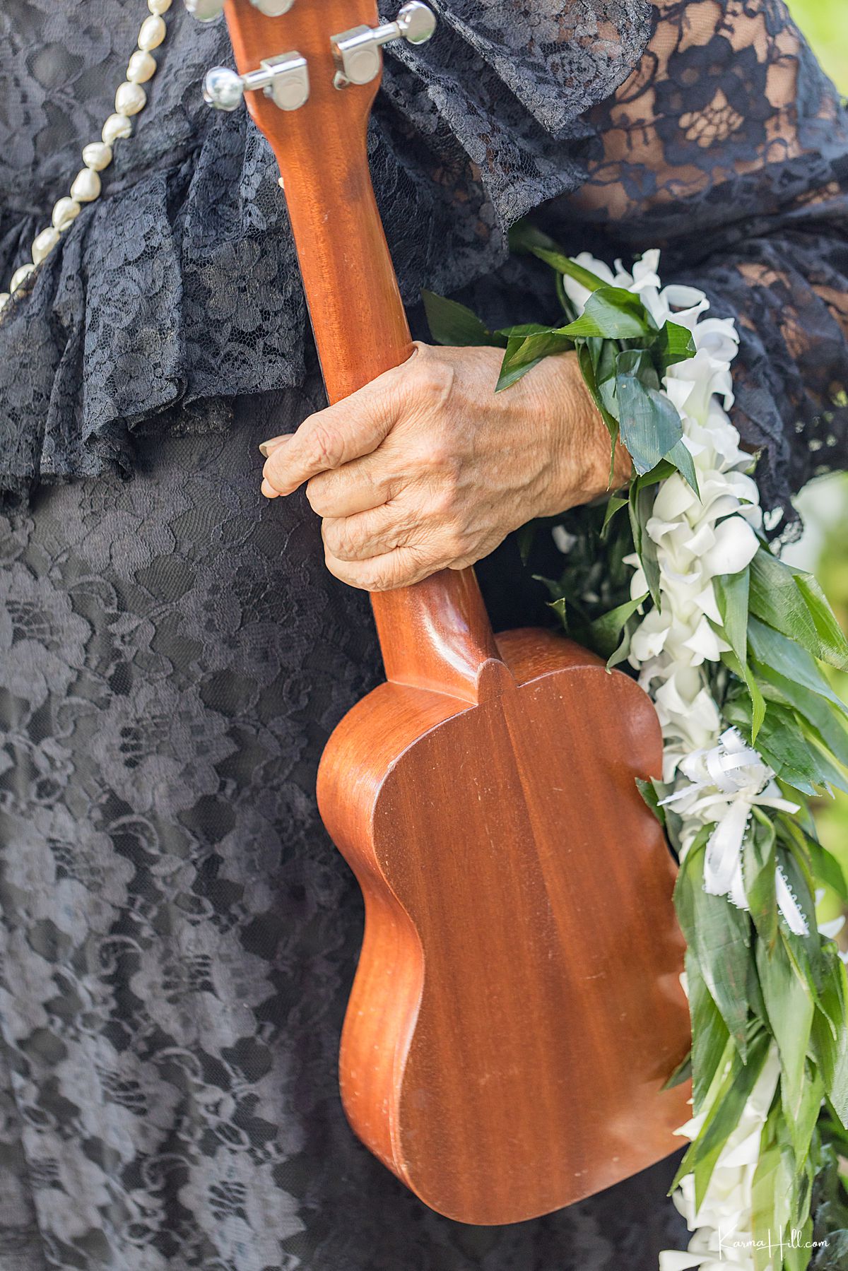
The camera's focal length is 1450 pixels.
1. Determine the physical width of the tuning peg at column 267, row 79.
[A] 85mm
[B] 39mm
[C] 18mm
C
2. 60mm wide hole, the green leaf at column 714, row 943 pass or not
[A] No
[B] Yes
B
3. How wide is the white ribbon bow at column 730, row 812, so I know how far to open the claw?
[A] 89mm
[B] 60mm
B
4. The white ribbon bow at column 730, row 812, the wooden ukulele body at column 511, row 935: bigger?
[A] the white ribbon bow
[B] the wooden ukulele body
B
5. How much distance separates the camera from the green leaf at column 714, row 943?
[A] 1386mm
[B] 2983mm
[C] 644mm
C
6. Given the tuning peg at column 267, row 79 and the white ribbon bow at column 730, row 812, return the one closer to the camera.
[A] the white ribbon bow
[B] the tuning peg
B
